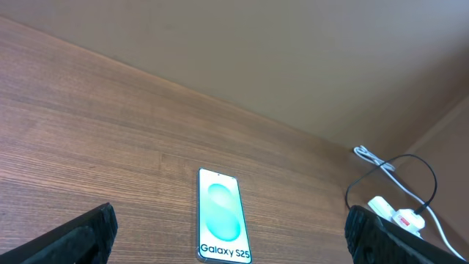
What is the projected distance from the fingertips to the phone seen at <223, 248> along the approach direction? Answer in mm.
122 mm
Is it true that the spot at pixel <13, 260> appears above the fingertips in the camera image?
No
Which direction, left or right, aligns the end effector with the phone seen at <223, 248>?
Left
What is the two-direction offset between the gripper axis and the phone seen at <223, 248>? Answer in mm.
12 mm left, then 176 mm down
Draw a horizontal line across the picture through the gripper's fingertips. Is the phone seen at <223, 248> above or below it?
Below
